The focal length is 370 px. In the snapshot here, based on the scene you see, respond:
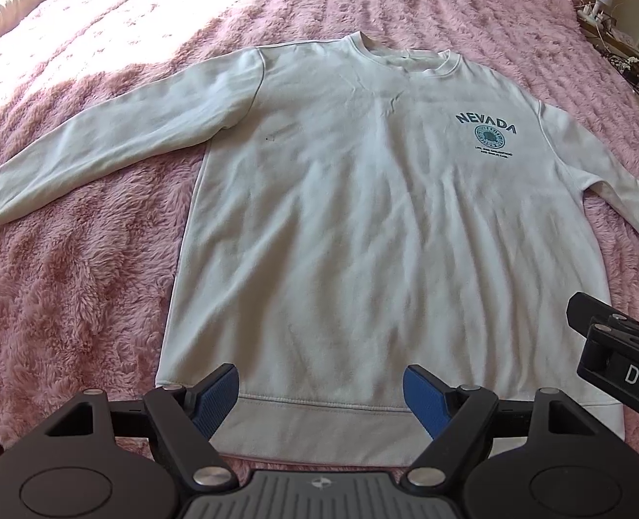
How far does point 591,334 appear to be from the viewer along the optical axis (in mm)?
111

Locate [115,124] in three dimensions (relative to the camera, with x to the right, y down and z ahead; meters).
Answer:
(-0.275, -0.188, 0.415)

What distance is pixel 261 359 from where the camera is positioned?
0.293m

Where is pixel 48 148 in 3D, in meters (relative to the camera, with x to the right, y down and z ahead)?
(-0.382, -0.165, 0.393)

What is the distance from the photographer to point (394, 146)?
0.427 m

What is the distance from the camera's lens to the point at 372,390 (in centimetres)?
28.9

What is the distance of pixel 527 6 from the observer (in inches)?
35.94

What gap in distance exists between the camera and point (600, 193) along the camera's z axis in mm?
415

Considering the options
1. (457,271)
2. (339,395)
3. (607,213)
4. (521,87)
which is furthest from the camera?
(521,87)

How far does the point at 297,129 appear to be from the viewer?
0.429 metres

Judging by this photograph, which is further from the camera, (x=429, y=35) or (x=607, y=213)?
(x=429, y=35)

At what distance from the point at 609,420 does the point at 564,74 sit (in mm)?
763

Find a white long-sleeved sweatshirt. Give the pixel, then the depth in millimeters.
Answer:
(367, 232), 364 millimeters

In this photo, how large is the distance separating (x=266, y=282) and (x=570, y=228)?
385mm

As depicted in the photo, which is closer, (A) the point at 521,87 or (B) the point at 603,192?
(B) the point at 603,192

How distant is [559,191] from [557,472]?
48.9cm

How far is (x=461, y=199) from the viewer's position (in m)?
0.395

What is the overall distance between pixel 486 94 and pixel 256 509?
0.630 metres
